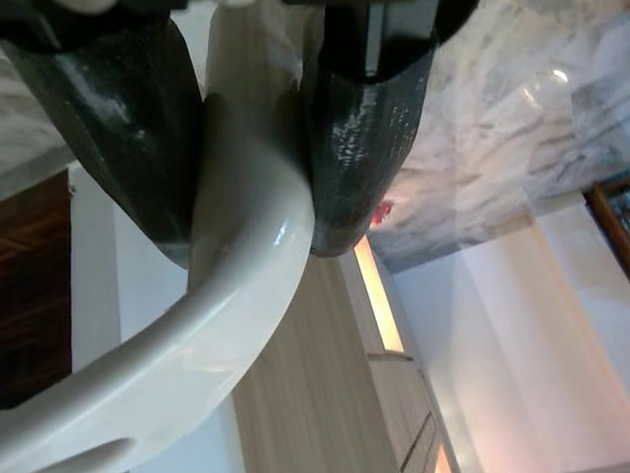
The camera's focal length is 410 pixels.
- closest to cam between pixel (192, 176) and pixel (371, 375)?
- Pixel (192, 176)
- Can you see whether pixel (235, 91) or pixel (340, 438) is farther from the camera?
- Pixel (340, 438)
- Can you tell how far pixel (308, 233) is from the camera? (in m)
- 0.069 m
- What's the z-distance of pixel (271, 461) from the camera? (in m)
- 1.141 m
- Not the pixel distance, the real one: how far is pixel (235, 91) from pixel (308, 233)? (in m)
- 0.030 m
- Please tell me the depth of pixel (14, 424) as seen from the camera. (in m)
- 0.063 m
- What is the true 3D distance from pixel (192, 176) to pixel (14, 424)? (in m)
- 0.047 m
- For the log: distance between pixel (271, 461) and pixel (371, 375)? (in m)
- 0.370 m
